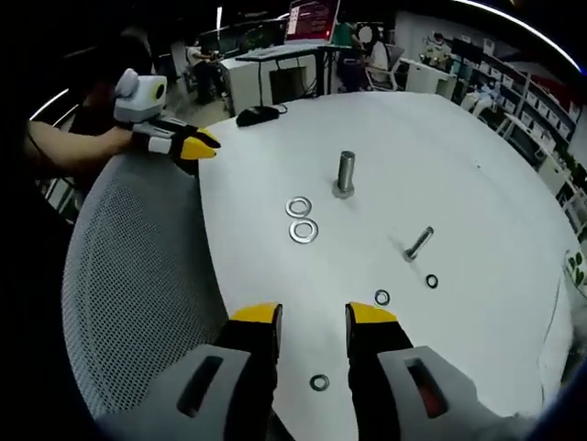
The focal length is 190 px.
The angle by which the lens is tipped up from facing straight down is 36 degrees.
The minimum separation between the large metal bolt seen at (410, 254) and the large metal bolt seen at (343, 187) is 4.1 in.
